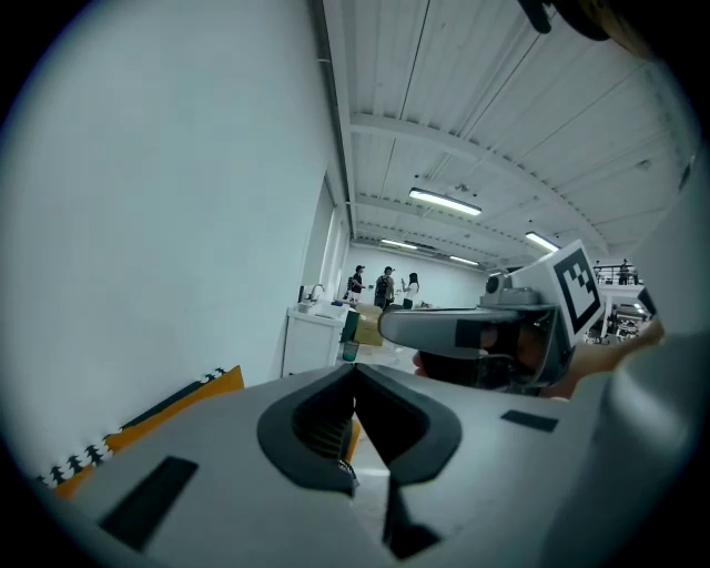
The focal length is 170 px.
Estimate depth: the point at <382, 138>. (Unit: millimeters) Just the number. 1597
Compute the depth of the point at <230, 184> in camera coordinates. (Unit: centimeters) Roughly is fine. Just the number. 53
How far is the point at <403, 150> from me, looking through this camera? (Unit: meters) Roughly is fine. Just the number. 1.73
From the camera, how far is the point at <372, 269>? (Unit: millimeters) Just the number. 5148
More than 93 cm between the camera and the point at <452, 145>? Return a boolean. true
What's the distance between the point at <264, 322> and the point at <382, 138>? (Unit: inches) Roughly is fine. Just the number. 89
